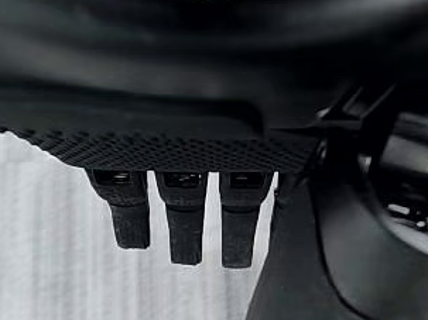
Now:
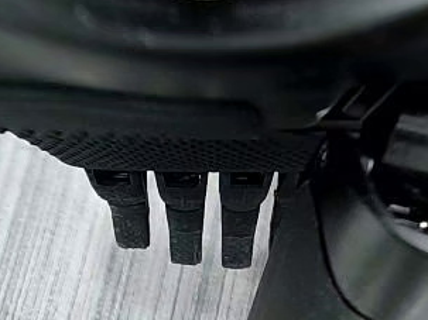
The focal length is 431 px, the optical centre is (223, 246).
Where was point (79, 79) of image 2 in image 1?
on the gripper
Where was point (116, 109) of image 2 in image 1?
on the gripper
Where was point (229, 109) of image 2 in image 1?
on the gripper
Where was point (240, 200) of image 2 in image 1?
on the gripper
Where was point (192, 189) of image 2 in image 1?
on the gripper
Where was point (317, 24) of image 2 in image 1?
on the gripper
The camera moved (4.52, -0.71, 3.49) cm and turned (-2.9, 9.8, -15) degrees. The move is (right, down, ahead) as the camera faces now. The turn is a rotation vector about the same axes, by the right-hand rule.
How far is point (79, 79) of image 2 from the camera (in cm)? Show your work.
In image 1: it moves with the camera, so can't triangulate
Depth ≈ 5.7 cm
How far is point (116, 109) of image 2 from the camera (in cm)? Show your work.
In image 1: it moves with the camera, so can't triangulate
Depth ≈ 6.3 cm
